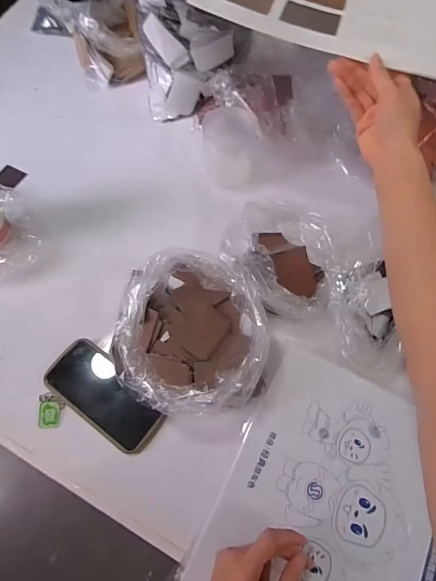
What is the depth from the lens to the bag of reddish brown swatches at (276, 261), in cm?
56.3
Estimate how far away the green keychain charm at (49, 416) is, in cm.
51.7
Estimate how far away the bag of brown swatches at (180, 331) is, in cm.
49.5
